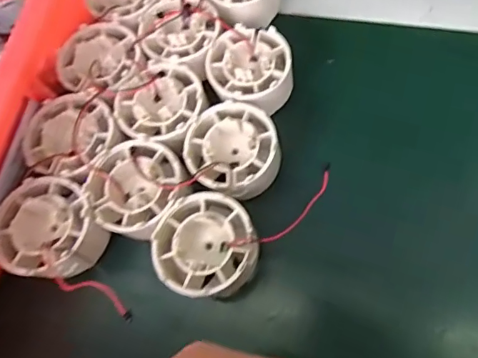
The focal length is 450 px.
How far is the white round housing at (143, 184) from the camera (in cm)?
25.9
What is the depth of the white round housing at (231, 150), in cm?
26.6
